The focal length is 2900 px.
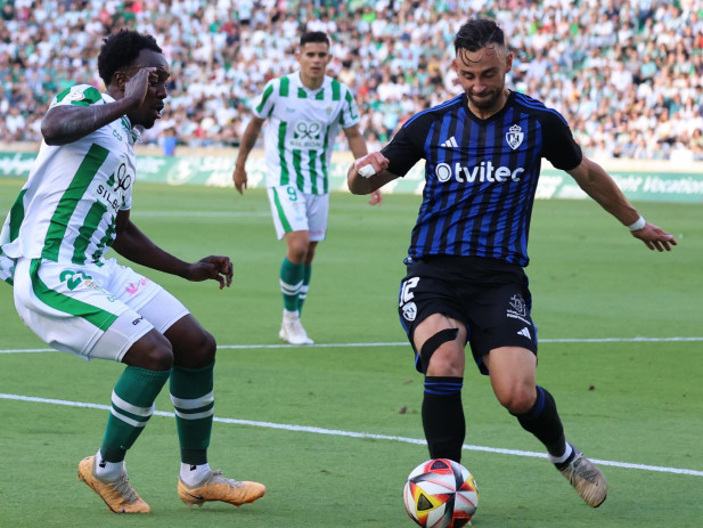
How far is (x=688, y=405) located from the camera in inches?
679

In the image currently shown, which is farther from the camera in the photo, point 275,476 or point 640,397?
point 640,397

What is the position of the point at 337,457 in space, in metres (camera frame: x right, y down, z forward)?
(-0.07, 0.93, 13.84)

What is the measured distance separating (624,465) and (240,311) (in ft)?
43.4

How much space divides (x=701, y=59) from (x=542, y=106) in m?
60.8

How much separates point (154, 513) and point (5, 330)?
12.2m

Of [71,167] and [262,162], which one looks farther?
[262,162]

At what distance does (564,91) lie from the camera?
76.8 m

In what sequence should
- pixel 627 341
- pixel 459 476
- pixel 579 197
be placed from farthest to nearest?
1. pixel 579 197
2. pixel 627 341
3. pixel 459 476

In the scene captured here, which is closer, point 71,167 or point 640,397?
point 71,167

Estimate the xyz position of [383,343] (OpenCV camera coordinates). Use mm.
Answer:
(249, 623, 22641)

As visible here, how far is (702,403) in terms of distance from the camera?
17.4 metres

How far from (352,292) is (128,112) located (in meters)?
19.4

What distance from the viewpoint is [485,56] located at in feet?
38.4

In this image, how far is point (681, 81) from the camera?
235 feet

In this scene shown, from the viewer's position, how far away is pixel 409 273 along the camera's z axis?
12.3 meters

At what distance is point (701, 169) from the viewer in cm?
6688

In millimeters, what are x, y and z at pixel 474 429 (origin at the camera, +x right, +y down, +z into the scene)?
(657, 882, 15454)

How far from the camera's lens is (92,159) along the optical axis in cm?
1145

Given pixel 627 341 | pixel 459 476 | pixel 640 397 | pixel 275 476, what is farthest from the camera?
pixel 627 341

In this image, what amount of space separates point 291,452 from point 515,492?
1940mm

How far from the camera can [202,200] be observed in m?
66.2

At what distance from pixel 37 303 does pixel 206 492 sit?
109cm
